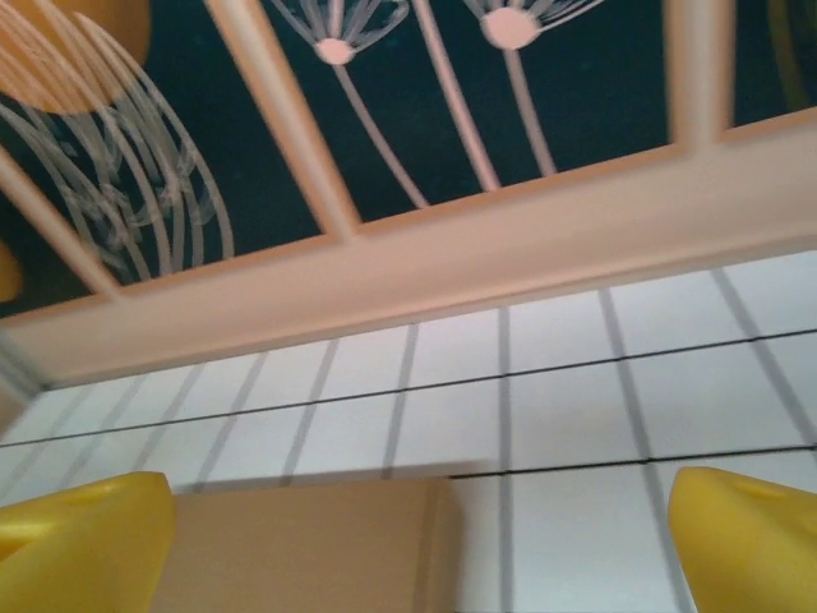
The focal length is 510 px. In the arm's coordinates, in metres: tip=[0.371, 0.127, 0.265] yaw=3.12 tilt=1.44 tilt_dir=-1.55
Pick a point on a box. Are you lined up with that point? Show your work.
Box: at (305, 551)
Spot straight below the gripper: below the picture
Offset right in the picture ≈ -0.151 m
Offset up in the picture ≈ 0.127 m
Picture right, in the arm's axes = (cos(yaw), sin(yaw)) = (cos(3.12), sin(3.12)) = (-1.000, 0.022)
Picture up, in the arm's axes = (-sin(yaw), cos(yaw)) = (-0.022, -1.000)
Move = offset right · picture right + offset up · picture up = -0.151 · (-1.000, 0.022) + 0.127 · (-0.022, -1.000) = (0.148, -0.130) m
Target = tip + move = (0.371, 0.127) + (0.148, -0.130) = (0.519, -0.003) m
Distance to move = √(0.148² + (-0.130)²) = 0.197 m
Lined up (within 0.02 m)? 0.197 ≥ 0.02, so no
